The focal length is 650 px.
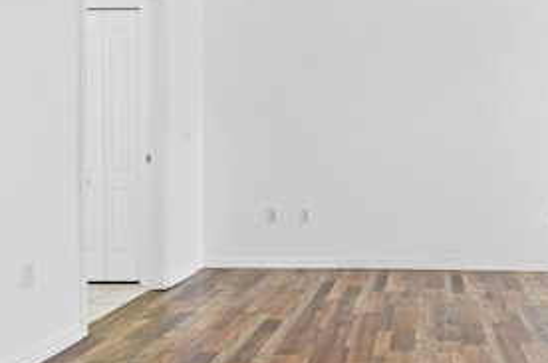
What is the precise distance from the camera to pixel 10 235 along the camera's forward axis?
3353 millimetres

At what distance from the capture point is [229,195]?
5755mm

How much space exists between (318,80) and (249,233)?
1.44 metres

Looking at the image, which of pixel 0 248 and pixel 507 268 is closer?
pixel 0 248

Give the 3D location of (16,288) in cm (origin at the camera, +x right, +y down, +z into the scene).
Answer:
(-116, 50, 339)

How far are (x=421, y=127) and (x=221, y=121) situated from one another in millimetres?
1716

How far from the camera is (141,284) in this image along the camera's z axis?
5.17 metres

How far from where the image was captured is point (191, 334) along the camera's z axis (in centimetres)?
385

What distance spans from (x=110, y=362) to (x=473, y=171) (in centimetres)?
320

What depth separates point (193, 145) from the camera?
5576mm

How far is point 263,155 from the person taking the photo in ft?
18.6

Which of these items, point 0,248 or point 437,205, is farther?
point 437,205

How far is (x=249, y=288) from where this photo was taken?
16.2 feet

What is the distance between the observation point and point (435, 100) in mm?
5321

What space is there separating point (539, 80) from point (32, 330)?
4.03m

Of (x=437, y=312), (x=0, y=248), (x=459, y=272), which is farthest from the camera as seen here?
(x=459, y=272)

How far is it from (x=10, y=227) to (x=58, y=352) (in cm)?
73

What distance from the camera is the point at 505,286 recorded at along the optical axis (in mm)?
4659

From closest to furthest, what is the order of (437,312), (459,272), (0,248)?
(0,248) → (437,312) → (459,272)

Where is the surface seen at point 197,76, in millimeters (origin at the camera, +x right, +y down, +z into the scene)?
(-600, -882, 5622)

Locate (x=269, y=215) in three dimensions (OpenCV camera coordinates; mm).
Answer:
(-15, 284, 5680)

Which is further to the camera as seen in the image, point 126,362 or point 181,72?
point 181,72

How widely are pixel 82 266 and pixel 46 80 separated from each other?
3.44 ft
